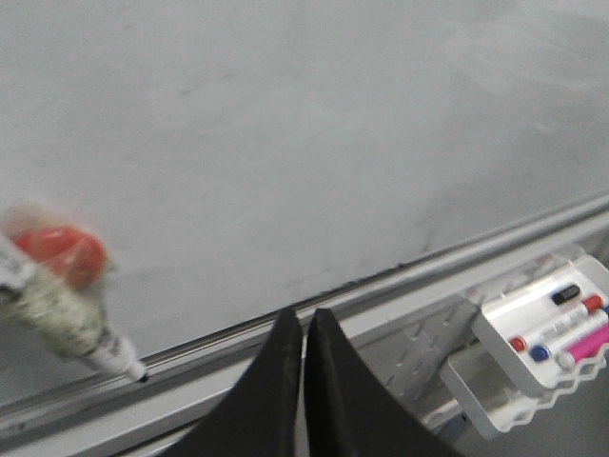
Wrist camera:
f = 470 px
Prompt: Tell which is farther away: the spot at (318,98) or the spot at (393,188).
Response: the spot at (393,188)

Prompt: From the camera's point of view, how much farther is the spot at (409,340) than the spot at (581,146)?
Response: 0.091 metres

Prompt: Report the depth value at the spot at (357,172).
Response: 0.205 metres

